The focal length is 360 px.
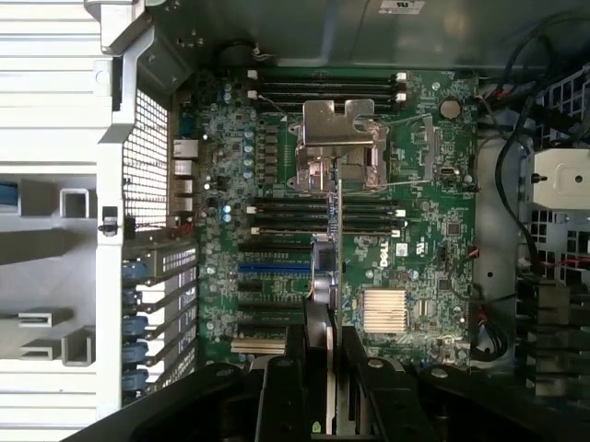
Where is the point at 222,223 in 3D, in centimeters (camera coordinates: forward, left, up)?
(37.6, 7.4, 0.2)

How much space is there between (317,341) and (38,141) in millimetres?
425

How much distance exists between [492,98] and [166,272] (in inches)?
13.61

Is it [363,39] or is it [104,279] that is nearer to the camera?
[104,279]

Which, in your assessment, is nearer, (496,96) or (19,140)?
(496,96)

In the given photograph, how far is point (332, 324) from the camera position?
14.1cm

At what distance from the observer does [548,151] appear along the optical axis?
283 millimetres

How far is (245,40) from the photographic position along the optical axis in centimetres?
32.4

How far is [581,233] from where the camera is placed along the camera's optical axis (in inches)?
11.85

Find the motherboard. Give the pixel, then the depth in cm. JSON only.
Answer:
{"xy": [415, 231], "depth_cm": 37.0}

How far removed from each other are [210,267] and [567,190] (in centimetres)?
32.5

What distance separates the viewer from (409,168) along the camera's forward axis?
1.206 feet

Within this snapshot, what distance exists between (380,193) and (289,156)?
0.327 ft

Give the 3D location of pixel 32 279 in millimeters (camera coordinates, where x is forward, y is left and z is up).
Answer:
(396, 289, -60)

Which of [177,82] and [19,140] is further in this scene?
[19,140]

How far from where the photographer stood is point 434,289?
14.59 inches

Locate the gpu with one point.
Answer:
(332,250)

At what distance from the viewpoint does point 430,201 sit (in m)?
0.368

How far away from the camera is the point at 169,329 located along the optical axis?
0.996 ft
